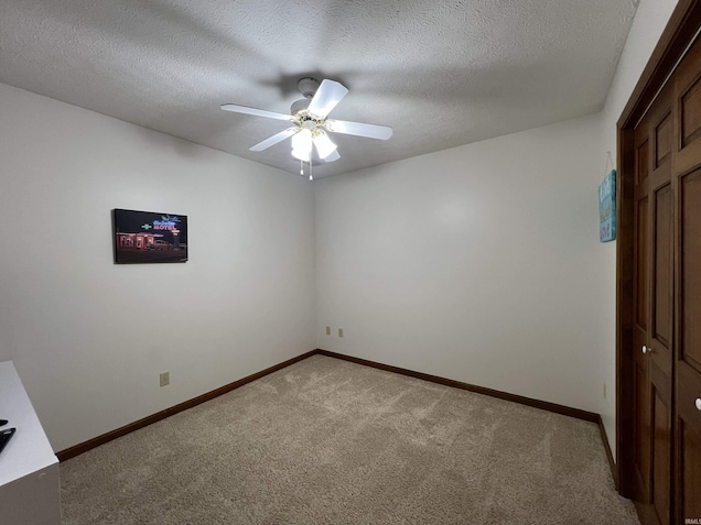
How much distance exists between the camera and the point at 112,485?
1833 millimetres

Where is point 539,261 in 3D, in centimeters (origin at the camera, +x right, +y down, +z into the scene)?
(164, -1, 265)

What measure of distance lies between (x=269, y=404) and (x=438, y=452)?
5.02 ft

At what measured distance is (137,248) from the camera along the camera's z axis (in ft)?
8.05

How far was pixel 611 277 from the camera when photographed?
6.44 feet

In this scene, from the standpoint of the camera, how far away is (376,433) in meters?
2.35

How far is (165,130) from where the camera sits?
2.57 metres

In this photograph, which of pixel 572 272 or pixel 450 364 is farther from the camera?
pixel 450 364

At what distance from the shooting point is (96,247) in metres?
2.25

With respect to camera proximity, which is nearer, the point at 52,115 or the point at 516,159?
the point at 52,115

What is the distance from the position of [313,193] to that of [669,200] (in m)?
3.55

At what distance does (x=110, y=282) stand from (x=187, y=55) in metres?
1.72

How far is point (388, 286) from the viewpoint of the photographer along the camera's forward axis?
11.8 ft

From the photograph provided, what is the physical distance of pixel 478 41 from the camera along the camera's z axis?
1.55 meters

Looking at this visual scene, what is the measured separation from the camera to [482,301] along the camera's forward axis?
9.68 ft

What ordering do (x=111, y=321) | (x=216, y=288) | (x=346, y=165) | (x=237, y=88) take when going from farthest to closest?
1. (x=346, y=165)
2. (x=216, y=288)
3. (x=111, y=321)
4. (x=237, y=88)

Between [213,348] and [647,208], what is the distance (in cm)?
336

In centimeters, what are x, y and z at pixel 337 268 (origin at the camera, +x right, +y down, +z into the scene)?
(-17, 7, 402)

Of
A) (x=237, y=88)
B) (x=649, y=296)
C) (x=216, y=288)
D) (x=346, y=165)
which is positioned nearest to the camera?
(x=649, y=296)

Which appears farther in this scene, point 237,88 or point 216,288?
point 216,288

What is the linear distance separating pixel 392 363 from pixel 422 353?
418mm

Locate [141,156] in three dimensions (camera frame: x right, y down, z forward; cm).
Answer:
(-170, -86, 249)

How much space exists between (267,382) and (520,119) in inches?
136
